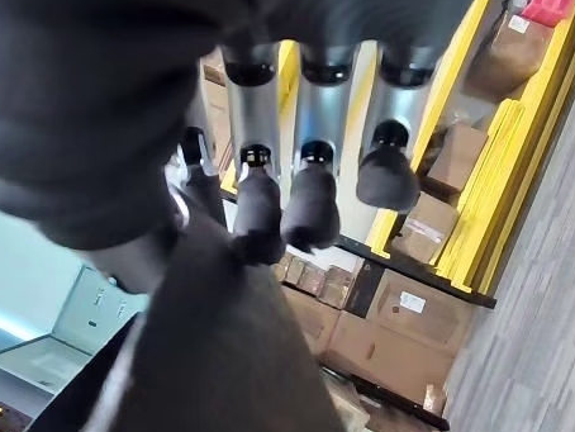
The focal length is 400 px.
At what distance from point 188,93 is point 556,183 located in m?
1.891

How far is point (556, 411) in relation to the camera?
110.9cm

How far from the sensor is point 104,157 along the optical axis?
0.230ft

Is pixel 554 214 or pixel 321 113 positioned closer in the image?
pixel 321 113

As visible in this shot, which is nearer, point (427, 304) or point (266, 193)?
point (266, 193)

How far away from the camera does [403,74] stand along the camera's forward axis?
0.119 m

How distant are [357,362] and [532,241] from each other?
0.854 meters

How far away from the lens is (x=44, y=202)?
2.93 inches

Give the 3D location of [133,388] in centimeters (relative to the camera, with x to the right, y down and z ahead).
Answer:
(-2.8, 3.1, 7.1)

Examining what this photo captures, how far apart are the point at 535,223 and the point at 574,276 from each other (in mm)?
411

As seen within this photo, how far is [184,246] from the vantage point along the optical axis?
0.379 feet

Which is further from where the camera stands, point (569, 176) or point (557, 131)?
point (557, 131)

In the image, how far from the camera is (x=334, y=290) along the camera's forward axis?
1.732 metres

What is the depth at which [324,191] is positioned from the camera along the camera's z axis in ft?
0.467

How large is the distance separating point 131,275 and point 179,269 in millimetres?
41

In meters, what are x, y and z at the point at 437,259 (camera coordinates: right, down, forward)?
(0.613, 0.178, 1.665)

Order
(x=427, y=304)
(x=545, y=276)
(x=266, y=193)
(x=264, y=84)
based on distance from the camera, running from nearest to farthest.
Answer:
(x=264, y=84)
(x=266, y=193)
(x=545, y=276)
(x=427, y=304)

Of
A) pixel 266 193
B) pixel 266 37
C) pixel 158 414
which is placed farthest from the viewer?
pixel 266 193

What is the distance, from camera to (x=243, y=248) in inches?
5.53

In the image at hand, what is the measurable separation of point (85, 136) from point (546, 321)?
156.8 centimetres

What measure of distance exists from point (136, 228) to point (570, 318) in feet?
4.800

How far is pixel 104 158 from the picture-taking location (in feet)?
0.231

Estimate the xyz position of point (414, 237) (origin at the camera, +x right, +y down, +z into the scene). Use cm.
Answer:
(50.9, 8.7, 162.7)
